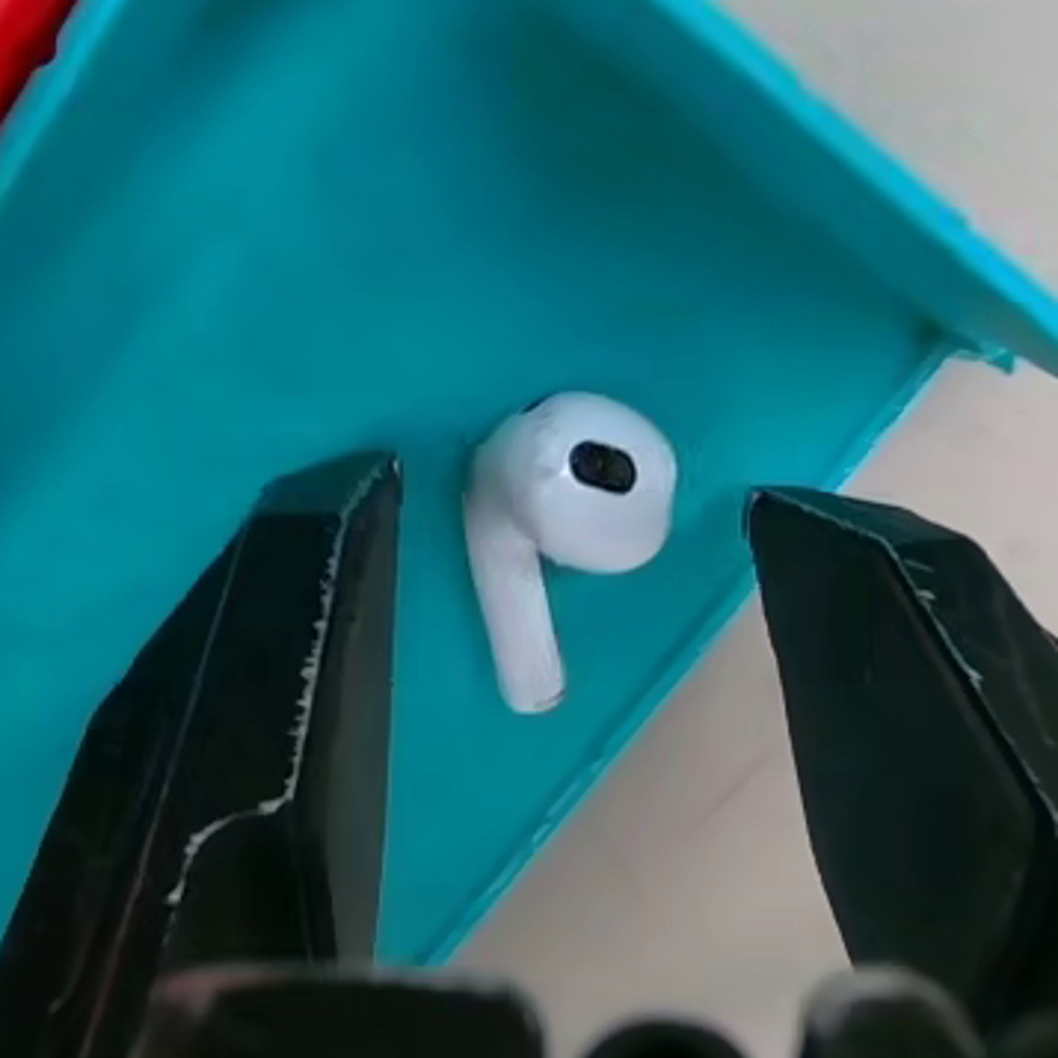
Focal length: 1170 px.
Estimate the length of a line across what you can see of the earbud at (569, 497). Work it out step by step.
True span ≈ 2.5 cm
Endpoints: (486, 624), (627, 411)
Span in the image = √((627 − 486)² + (624 − 411)²) = 255 px
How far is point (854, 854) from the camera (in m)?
0.081
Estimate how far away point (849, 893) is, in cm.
8.1
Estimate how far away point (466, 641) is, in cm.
12.0
